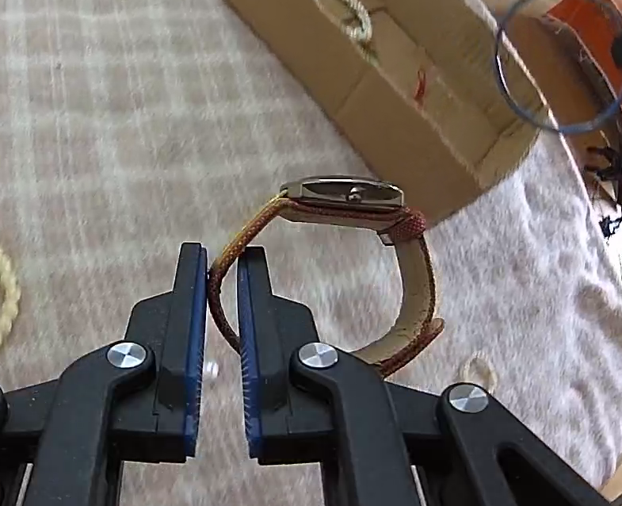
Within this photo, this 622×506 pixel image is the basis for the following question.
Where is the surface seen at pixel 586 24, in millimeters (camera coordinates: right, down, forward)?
(1013, -706, 1389)

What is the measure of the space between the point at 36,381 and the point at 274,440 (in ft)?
0.53

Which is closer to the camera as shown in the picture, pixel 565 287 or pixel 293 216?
pixel 293 216

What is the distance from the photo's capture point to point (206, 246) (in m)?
0.25

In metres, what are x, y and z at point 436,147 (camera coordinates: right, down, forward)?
(0.074, -0.057, 0.273)

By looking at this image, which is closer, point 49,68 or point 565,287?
point 49,68

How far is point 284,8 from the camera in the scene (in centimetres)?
28.2

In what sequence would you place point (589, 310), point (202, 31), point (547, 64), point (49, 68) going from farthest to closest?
1. point (547, 64)
2. point (589, 310)
3. point (202, 31)
4. point (49, 68)

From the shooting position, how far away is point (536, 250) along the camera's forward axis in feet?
1.28

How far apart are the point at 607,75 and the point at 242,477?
5.717ft

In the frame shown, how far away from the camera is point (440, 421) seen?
3.00 inches

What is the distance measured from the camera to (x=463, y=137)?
0.38 metres

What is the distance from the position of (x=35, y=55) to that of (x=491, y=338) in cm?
34.5

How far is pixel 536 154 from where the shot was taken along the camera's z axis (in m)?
0.45

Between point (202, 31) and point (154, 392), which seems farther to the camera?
point (202, 31)

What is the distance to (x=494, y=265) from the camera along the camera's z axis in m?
0.36

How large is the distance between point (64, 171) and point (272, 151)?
12.2 centimetres

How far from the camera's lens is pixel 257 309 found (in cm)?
9.6

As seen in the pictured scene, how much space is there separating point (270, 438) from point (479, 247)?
1.028 feet

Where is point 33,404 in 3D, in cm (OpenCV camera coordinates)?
(-4.3, 2.8, 6.9)

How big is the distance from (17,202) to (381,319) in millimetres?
208

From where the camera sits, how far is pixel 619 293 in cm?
43.7

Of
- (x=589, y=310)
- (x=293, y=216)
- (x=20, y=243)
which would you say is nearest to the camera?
(x=293, y=216)
